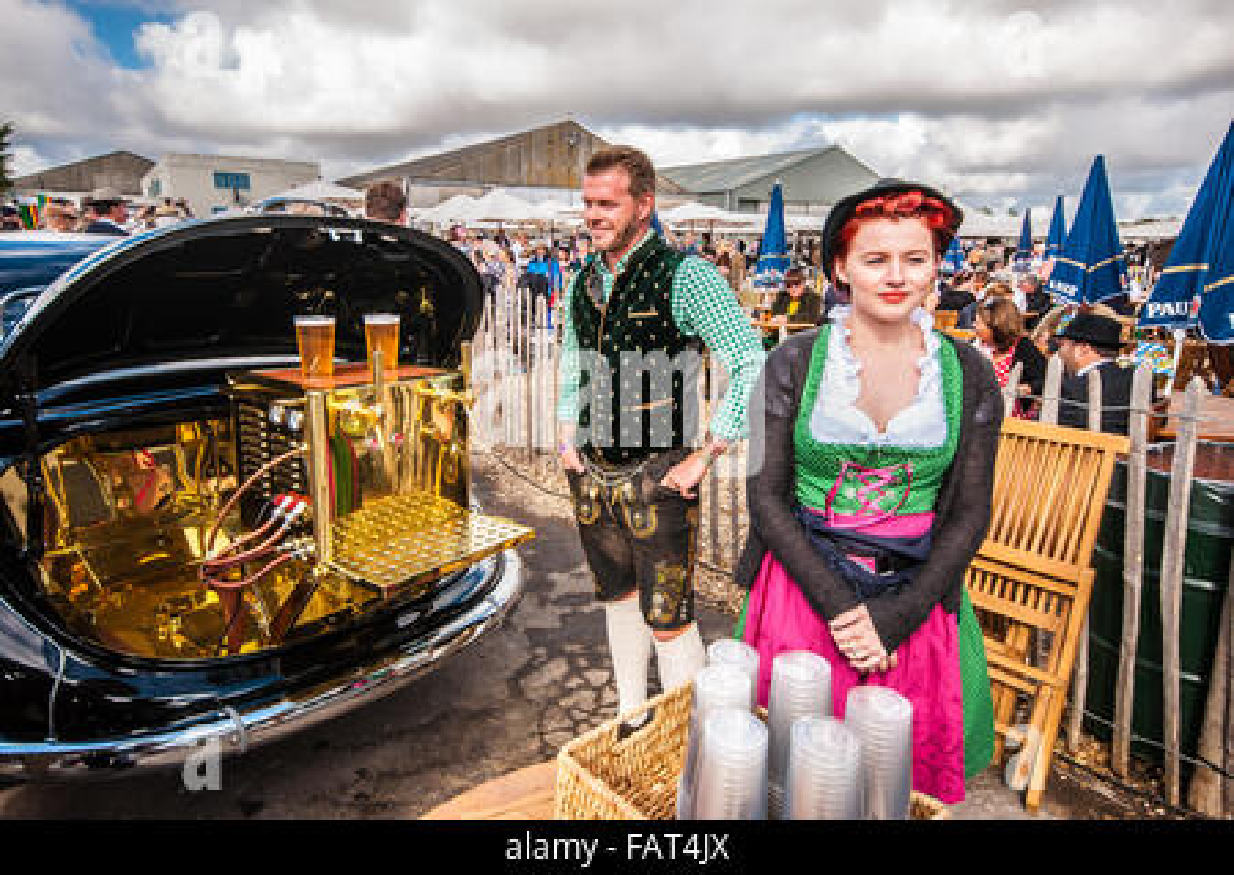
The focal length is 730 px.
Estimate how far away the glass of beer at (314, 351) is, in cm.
250.6
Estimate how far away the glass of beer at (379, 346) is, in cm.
260.7
